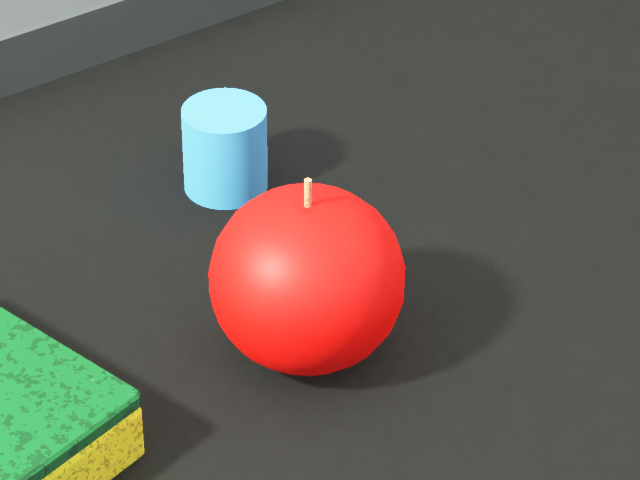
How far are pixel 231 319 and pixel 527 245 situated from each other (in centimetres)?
13.8

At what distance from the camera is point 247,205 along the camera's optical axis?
555 mm

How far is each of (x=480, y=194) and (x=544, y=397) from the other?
0.388 feet

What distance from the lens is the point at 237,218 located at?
1.812 ft

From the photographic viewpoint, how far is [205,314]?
0.595 metres

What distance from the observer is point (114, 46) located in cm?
73.2

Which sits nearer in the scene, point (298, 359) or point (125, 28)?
point (298, 359)

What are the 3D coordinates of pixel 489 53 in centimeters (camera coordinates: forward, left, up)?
(74.3, -7.5, 8.3)

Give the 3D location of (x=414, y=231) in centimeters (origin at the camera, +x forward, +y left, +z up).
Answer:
(63.6, -3.6, 0.3)

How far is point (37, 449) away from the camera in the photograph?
50.0cm

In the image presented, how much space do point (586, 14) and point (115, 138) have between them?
0.232 meters

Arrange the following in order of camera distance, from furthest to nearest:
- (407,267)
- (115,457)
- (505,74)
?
(505,74) → (407,267) → (115,457)

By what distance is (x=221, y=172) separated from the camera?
0.636 m

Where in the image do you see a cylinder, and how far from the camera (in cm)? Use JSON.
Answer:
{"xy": [224, 147], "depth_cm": 62.9}

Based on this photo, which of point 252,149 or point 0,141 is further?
point 0,141

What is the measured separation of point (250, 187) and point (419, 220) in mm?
66

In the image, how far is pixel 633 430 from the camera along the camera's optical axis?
55.0cm

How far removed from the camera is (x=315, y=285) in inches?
20.88
